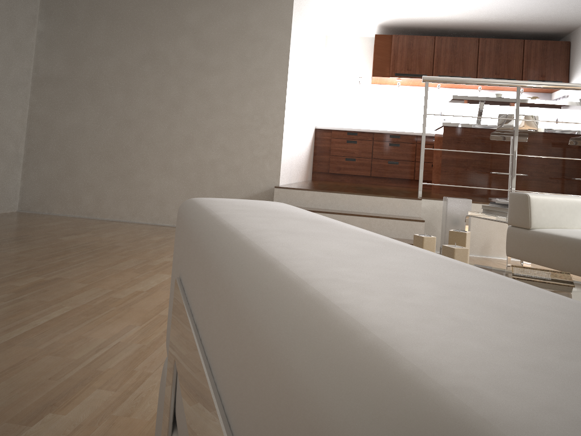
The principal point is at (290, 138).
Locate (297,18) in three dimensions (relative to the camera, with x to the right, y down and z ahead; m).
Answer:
(0.06, -1.15, 4.77)

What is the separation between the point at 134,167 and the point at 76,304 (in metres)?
2.66

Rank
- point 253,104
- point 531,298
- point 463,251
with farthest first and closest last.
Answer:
point 253,104 → point 463,251 → point 531,298

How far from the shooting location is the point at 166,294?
2271 millimetres

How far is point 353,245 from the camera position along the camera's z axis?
12.9 inches

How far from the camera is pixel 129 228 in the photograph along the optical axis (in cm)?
420

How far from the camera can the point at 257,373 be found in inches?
8.0

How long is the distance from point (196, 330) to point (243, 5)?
14.5 feet

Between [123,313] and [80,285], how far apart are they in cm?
47

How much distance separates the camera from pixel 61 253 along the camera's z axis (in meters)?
2.99

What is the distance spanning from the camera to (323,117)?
26.3ft

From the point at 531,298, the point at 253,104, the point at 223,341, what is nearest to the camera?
the point at 531,298

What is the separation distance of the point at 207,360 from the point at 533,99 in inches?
219

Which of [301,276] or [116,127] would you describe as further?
[116,127]

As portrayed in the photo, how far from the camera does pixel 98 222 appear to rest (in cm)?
443

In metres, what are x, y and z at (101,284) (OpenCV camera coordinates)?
(-0.90, 0.69, 2.37)

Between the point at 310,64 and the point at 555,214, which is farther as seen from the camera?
the point at 310,64

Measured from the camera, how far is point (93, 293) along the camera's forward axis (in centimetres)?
220

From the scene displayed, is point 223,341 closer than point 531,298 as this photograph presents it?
No

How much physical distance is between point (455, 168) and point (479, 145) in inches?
14.2

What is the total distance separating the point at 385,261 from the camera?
0.28 m

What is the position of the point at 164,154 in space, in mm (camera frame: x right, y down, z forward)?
(-1156, 149, 4569)

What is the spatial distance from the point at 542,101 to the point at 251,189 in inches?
126
